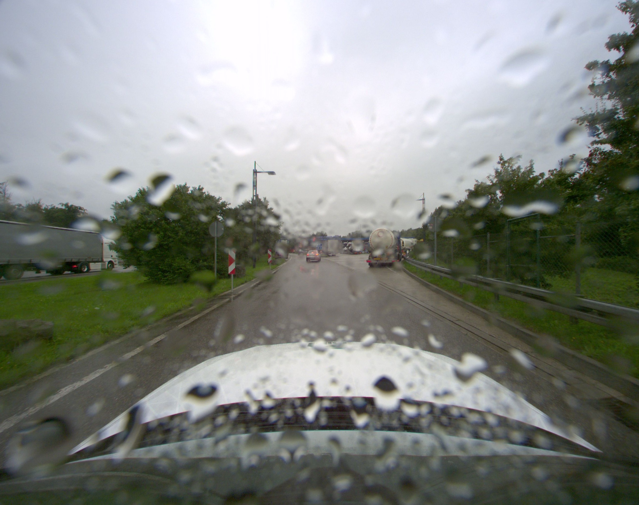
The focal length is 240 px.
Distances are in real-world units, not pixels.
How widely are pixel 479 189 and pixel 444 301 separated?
542 inches

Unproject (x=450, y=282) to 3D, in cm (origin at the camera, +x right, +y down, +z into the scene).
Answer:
(460, 113, 872)

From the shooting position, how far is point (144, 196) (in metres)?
12.2

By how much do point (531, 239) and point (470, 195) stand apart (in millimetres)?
4939

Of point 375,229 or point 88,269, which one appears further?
point 88,269

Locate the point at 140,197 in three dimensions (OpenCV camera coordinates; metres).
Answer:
(-8.78, -2.52, 11.42)

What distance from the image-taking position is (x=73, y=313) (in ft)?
18.3

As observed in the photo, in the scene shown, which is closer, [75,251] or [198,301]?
[198,301]

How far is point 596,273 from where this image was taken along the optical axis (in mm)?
35149

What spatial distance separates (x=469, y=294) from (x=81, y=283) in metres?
20.6

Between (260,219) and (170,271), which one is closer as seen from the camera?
(170,271)

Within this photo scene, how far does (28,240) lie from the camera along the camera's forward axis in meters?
17.7

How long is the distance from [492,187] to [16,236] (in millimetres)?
33822

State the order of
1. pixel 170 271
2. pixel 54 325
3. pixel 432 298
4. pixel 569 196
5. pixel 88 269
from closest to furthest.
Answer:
pixel 54 325 → pixel 432 298 → pixel 569 196 → pixel 170 271 → pixel 88 269

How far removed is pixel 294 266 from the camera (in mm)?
18466

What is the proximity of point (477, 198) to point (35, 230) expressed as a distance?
3308cm

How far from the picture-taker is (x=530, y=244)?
52.1ft

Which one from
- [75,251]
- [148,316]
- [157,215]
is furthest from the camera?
[75,251]

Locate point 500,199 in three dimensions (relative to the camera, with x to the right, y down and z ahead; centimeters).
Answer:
(1380, -398, 1875)

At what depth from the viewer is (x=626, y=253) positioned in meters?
7.56

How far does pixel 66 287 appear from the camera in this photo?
43.5 ft

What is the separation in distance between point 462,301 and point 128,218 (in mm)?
14132

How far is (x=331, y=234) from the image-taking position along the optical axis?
57.4m
